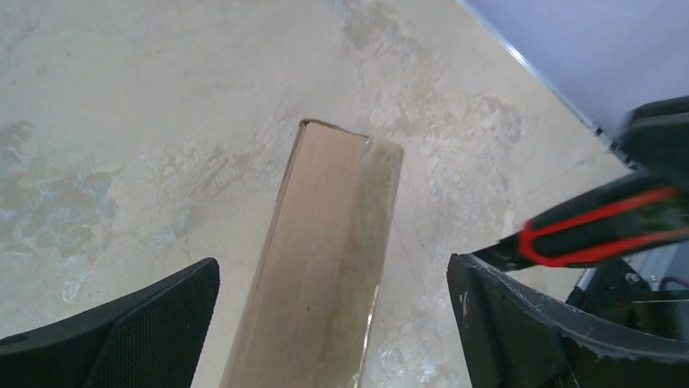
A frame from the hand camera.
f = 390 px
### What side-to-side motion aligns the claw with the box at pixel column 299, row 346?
2.1 cm left, more or less.

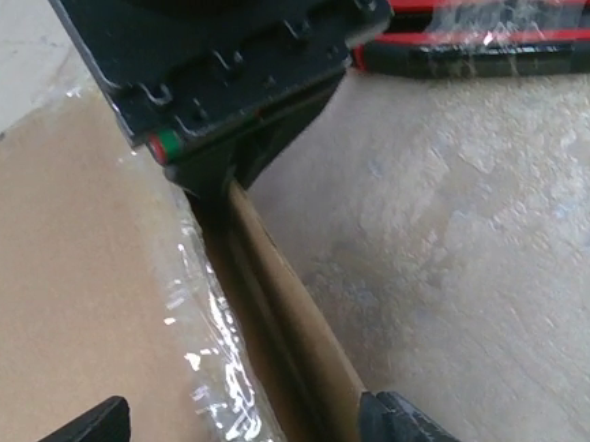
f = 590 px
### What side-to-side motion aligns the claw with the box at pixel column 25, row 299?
8.6 cm left, more or less.

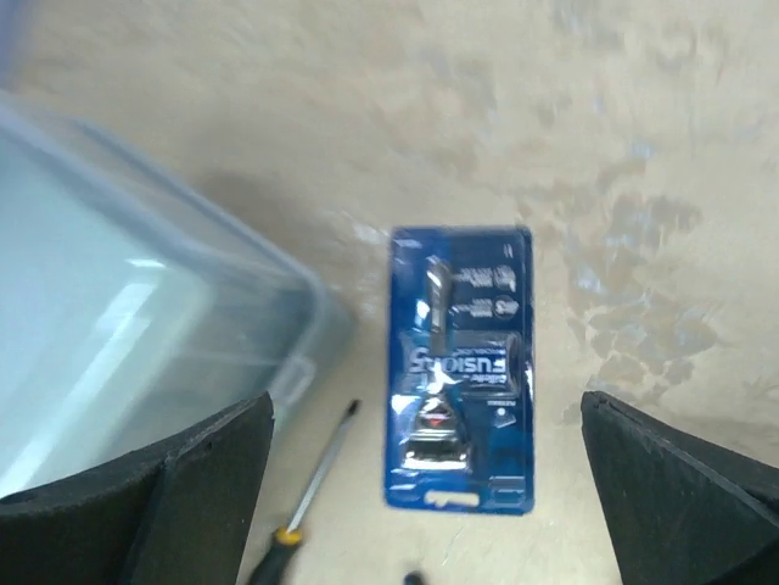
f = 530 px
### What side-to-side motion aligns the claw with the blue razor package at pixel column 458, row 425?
1.8 cm right, more or less.

